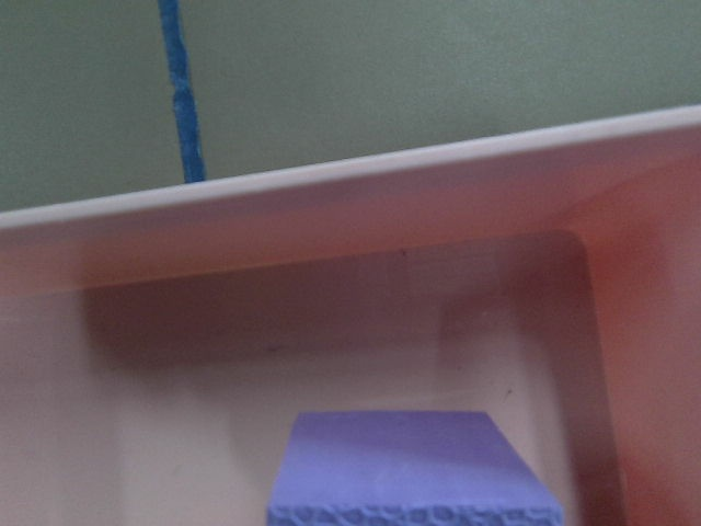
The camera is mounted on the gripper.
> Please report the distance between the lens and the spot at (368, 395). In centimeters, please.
20.7 cm
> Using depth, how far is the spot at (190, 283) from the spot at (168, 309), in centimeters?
1.5 cm
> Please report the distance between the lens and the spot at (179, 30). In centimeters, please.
23.4 cm
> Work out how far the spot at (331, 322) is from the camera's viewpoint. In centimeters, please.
21.2 cm
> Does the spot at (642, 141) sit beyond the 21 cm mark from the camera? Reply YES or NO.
NO
